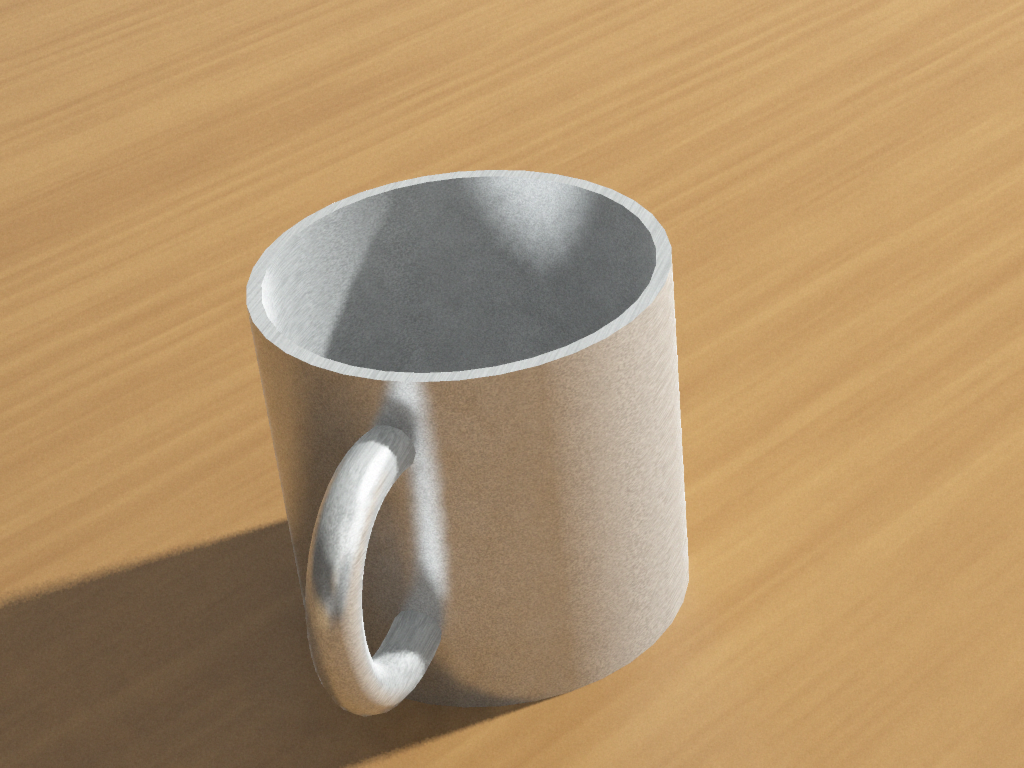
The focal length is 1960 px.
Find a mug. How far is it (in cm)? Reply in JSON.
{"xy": [481, 464], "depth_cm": 35.8}
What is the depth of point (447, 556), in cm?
37.0
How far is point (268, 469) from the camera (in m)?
0.47
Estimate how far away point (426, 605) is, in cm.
37.8
